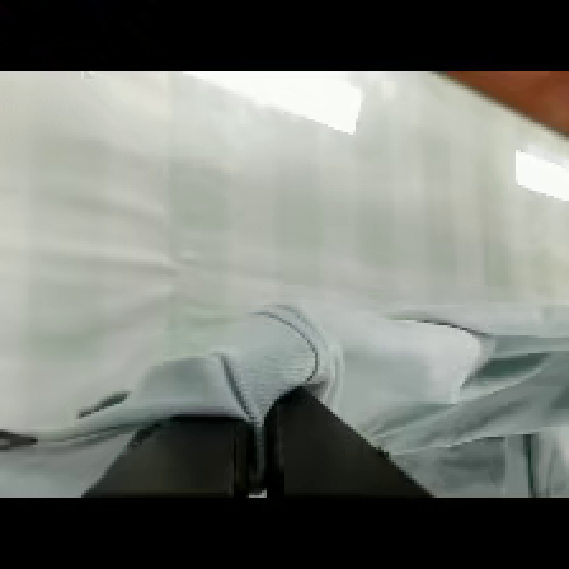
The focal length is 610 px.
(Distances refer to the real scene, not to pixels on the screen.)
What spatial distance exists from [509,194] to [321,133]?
237mm

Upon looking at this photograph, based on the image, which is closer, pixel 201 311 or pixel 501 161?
pixel 201 311

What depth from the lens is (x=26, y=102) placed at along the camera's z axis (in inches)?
12.10

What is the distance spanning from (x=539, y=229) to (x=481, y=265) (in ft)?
0.360

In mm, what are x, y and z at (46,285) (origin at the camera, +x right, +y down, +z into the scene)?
(-109, -4, 304)

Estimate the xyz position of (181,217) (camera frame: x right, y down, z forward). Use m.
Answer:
(-0.048, -0.045, 0.353)

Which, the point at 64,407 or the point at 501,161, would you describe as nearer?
the point at 64,407

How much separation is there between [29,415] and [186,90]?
207 mm

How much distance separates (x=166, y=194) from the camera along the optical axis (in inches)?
13.75

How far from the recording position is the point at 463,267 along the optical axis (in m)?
0.517

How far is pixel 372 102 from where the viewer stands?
1.541 feet

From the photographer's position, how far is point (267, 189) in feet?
1.298

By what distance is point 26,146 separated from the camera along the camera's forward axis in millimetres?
304

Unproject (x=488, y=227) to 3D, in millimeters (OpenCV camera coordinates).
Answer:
(200, -60, 546)

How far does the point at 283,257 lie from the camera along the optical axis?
0.396 meters

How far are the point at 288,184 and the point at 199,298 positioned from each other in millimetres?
107

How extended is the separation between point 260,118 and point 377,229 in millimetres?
123

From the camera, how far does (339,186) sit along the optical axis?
1.431ft

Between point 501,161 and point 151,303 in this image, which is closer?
point 151,303

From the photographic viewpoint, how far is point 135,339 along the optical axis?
0.332 metres
